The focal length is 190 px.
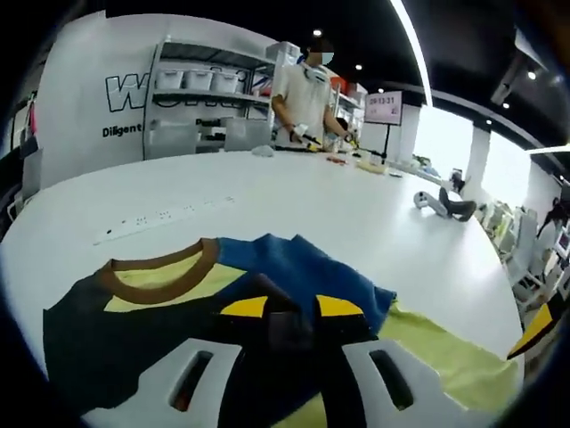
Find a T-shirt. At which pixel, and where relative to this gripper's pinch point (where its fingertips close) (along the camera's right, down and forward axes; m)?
(294, 267), offset (0.007, 0.003, 0.062)

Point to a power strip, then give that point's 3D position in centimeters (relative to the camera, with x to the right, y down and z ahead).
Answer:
[160,218], at (-19.7, 0.8, 24.2)

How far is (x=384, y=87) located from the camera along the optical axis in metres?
3.842

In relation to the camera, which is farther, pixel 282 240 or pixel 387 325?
pixel 282 240

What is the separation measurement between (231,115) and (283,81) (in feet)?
5.422

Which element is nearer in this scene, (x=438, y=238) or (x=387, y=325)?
(x=387, y=325)

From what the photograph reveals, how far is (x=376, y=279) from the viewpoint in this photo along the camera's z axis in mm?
193

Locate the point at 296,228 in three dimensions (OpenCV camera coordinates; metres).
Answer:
(0.010, 0.022, 0.279)

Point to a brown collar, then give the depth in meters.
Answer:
[151,267], 0.151 meters

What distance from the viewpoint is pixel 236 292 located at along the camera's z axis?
150 mm

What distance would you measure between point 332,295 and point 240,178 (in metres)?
0.395

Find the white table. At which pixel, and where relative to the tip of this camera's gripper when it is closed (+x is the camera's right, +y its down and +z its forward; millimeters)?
[356, 205], offset (155, -69, 288)

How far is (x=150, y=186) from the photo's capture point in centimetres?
35.0

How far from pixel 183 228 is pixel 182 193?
0.477 ft

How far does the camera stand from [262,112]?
8.926 feet

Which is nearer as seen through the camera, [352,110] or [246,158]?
[246,158]

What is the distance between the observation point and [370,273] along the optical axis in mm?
202

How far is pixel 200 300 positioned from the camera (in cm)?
13.4

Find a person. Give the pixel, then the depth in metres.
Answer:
[303,94], 1.104 metres

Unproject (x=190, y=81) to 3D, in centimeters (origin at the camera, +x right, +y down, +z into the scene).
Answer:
(-99.6, -131.9, 135.6)

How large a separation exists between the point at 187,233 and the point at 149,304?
0.401 feet

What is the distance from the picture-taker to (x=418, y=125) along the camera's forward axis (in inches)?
156.81
